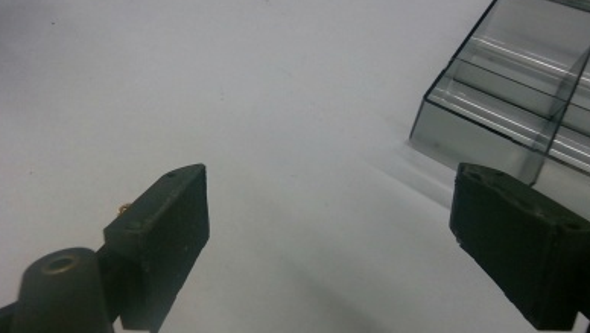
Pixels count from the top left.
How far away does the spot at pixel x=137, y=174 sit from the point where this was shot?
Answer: 19.3 cm
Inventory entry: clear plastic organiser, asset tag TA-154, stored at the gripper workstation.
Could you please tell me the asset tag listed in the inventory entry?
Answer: TA-154
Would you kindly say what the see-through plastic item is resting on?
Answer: The see-through plastic item is resting on the pale, plain surface.
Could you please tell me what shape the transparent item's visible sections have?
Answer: Roughly rectangular, with straight edges
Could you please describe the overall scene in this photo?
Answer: The photo looks onto a plain, pale surface that is mostly empty, with two dark gripper fingers reaching in from the lower left and lower right. A clear plastic object with straight edges and sections is partly visible at the upper right. A tiny yellowish item peeks out beside the left finger.
